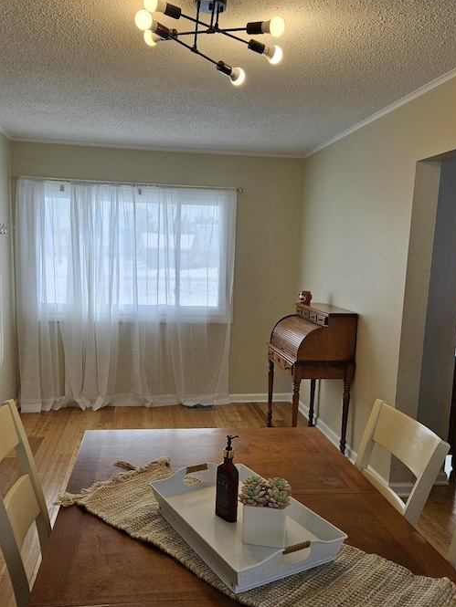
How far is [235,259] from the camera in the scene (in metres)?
5.11

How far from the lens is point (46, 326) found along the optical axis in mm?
4758

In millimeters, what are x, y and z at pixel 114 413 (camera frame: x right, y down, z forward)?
(-1061, 1028, 4766)

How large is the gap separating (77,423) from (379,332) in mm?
2665

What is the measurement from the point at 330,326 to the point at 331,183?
4.49 ft

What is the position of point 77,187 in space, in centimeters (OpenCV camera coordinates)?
(-136, -104, 471)

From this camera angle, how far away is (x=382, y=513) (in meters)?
1.48

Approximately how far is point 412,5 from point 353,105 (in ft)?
4.48

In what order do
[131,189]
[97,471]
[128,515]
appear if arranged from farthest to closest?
[131,189] > [97,471] > [128,515]

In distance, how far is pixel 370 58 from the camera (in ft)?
8.44

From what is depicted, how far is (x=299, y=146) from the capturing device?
15.5 feet

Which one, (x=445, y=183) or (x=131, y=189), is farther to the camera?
(x=131, y=189)

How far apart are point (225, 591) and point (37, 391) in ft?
13.4

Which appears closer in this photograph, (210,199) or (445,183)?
(445,183)

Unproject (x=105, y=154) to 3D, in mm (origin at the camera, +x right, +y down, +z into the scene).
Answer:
(-1125, -1361, 4817)

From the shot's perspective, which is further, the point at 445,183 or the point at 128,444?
the point at 445,183

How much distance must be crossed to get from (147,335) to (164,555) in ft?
12.4

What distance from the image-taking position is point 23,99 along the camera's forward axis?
11.1ft

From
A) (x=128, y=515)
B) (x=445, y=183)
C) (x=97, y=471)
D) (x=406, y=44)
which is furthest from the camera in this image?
(x=445, y=183)

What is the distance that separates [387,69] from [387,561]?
2381 mm

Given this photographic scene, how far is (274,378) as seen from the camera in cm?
524

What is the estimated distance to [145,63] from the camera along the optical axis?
8.85ft

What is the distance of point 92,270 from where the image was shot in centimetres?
477
